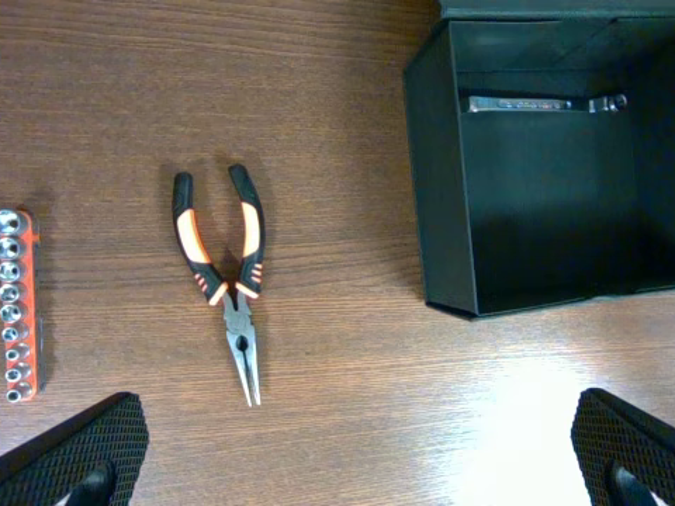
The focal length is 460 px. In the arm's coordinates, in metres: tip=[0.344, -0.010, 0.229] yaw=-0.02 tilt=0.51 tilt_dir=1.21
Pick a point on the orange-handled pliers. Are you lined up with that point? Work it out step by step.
Orange-handled pliers: pixel (238, 315)
Where the gripper would land: (300, 308)
Offset right in the image: about -0.042 m
Offset up in the image: about -0.003 m
Image right, in the arm's axes = (cos(yaw), sin(yaw)) = (cos(-0.02), sin(-0.02)) = (1.000, -0.020)
Image up, in the arm's axes = (-sin(yaw), cos(yaw)) = (0.020, 1.000)
Move = offset right * image right + offset up * image up = -0.042 * (1.000, -0.020) + (-0.003) * (0.020, 1.000) = (-0.042, -0.002) m
Goal = tip + move = (0.344, -0.010) + (-0.042, -0.002) = (0.302, -0.012) m
Distance to move = sqrt((-0.042)^2 + (-0.002)^2) = 0.042 m
Lined up (within 0.02 m)? 0.042 >= 0.02, so no
